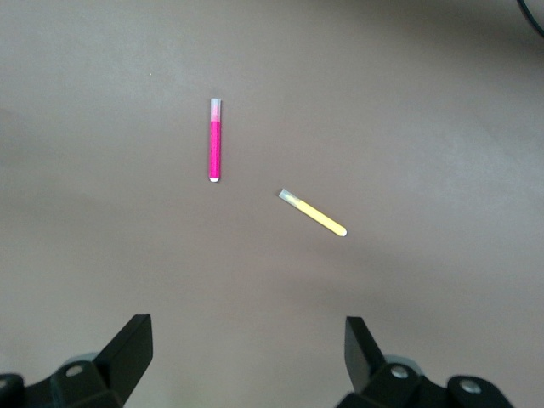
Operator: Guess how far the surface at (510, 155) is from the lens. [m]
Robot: About 0.548 m.
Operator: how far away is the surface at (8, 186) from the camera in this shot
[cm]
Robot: The camera is 55.2 cm from the surface at (8, 186).
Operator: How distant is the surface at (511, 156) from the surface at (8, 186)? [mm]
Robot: Best guess: 850 mm.
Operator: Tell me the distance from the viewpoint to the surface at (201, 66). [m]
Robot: Depth: 0.522 m.
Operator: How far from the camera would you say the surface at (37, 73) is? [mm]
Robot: 522 mm, roughly.
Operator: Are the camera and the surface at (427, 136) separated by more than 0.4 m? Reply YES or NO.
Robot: YES
